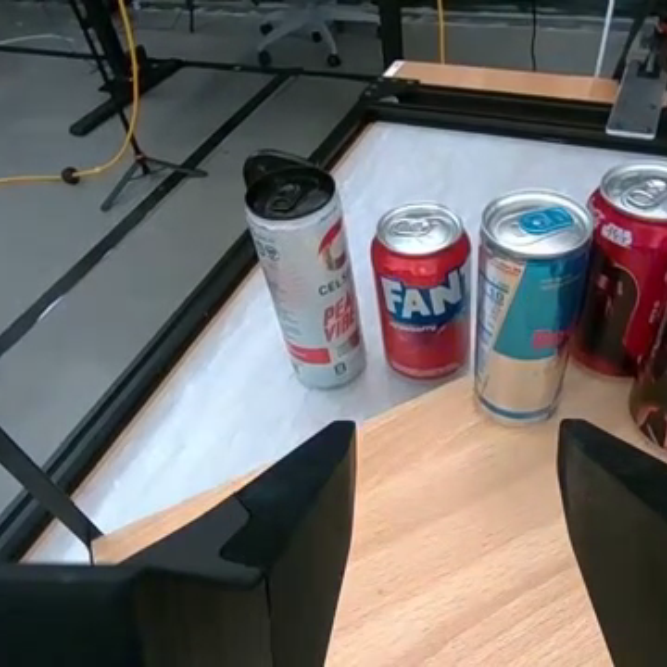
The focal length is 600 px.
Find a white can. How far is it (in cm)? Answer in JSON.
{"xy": [291, 197], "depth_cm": 35.0}
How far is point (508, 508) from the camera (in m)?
0.320
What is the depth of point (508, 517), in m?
0.316
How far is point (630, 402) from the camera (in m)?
0.352
